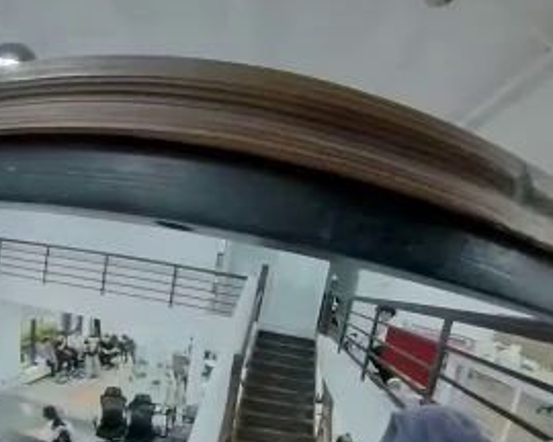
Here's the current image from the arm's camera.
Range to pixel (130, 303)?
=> Looks like 6.22 m.
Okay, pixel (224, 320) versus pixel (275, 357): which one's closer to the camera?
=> Pixel (275, 357) is closer to the camera.
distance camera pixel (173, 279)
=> Maybe 6.37 m.
